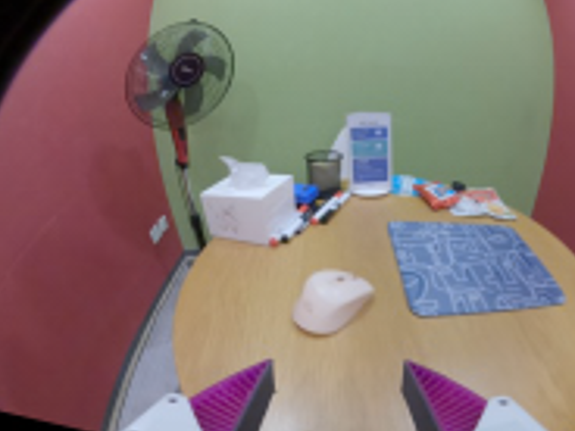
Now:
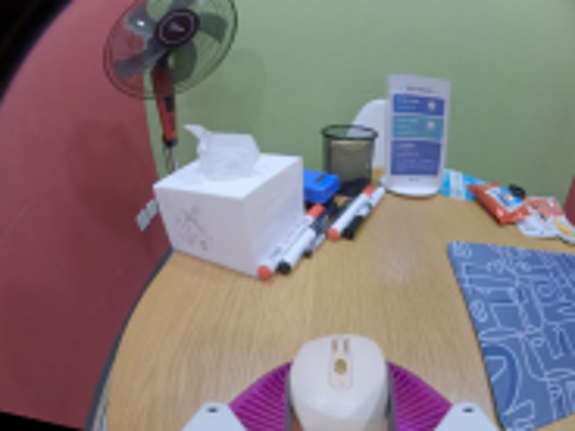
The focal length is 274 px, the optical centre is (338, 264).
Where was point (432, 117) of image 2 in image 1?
[380, 140]
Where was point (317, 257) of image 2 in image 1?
[304, 235]
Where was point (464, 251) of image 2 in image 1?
[398, 225]
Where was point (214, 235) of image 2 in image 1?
[242, 222]
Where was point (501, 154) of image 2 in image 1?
[468, 159]
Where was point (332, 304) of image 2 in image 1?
[313, 255]
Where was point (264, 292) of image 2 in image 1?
[273, 253]
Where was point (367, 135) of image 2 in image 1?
[335, 158]
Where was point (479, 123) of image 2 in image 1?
[445, 133]
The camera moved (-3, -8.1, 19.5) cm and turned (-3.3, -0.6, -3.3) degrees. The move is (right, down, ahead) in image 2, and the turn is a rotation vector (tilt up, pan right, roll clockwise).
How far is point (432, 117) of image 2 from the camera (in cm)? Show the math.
Match in image 1: (380, 140)
Lens distortion: too large to triangulate
Depth by eye ≈ 36.3 cm
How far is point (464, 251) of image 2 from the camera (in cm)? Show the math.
Match in image 1: (398, 225)
Lens distortion: too large to triangulate
Depth by eye ≈ 32.0 cm
